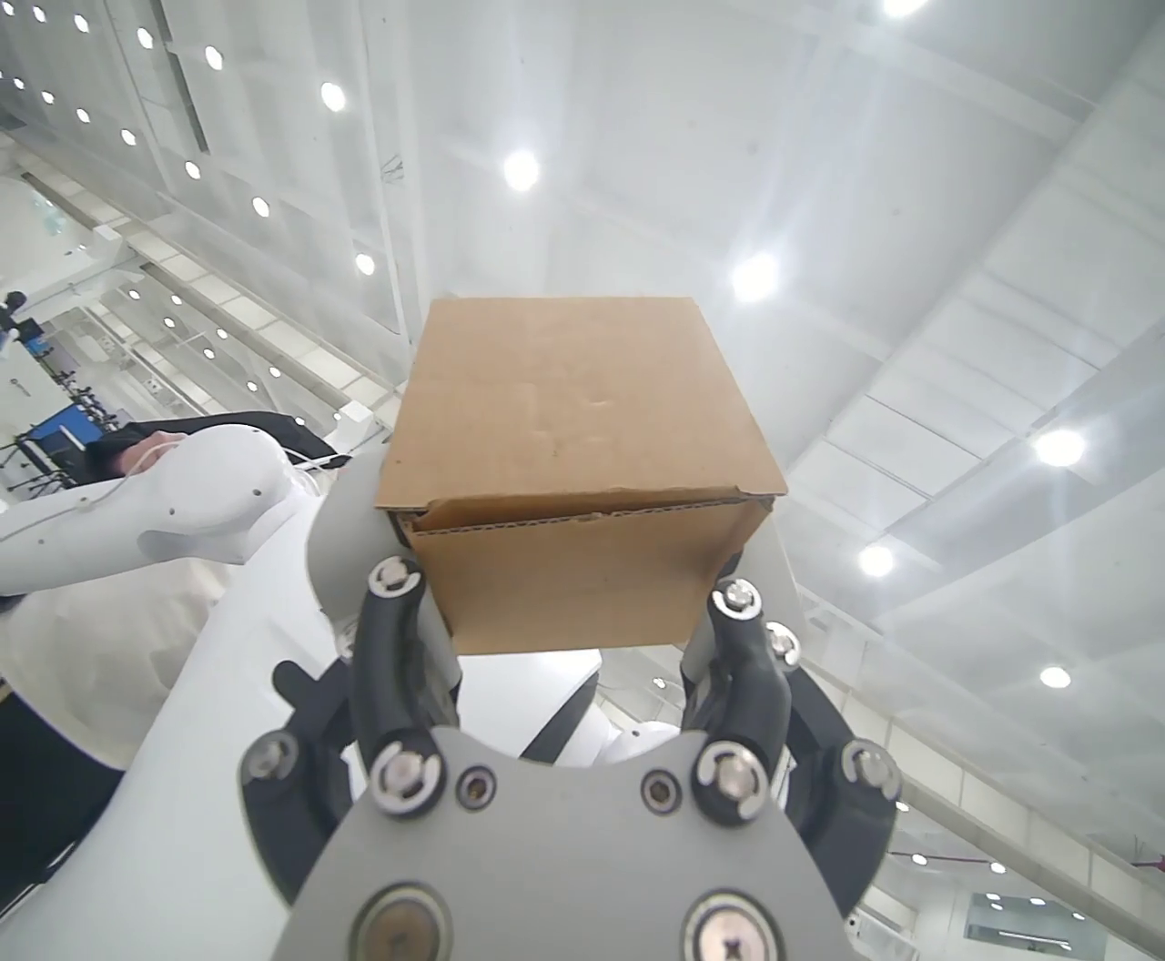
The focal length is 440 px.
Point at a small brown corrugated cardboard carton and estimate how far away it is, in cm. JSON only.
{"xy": [580, 465], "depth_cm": 8.7}
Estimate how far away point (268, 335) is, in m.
5.461
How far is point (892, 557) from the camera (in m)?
3.470
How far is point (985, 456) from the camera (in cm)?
268.2
